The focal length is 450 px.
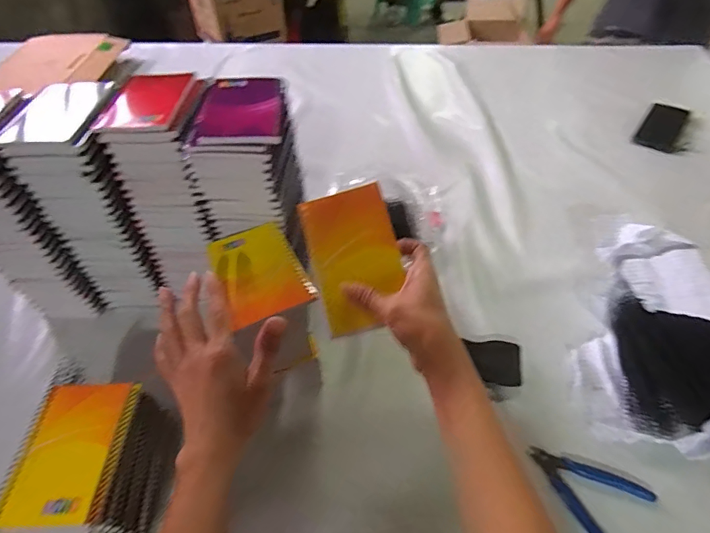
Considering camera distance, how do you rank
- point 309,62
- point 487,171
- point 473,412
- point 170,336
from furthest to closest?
point 309,62 > point 487,171 > point 170,336 > point 473,412

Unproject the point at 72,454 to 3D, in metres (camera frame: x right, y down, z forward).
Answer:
(-0.247, 0.165, 0.393)

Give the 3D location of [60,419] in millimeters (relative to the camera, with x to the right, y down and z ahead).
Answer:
(-274, 142, 418)

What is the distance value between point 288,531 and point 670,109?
3.407 ft

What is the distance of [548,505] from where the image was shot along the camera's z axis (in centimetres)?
45.1

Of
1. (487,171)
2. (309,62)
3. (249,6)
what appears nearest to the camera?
(487,171)

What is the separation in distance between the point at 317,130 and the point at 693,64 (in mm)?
864

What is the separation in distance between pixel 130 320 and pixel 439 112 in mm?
725

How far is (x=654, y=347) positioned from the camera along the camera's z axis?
0.540 m

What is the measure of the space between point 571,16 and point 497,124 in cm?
88.9

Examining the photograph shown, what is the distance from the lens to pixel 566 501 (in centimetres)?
45.2

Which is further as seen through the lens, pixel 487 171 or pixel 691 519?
pixel 487 171

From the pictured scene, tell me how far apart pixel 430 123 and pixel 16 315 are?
2.639 feet

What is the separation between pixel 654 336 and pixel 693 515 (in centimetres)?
19.4

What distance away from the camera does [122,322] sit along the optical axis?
0.621 metres

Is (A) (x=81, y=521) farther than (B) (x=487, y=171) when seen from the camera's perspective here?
No

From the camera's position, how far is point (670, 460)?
473mm

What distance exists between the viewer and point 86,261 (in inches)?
22.40

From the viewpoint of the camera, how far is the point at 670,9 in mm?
1319

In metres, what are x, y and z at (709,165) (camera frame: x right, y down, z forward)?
(0.641, -0.182, 0.813)

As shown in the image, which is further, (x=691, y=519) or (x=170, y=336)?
(x=691, y=519)

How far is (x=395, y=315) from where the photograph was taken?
368mm

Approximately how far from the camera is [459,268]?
66.7cm
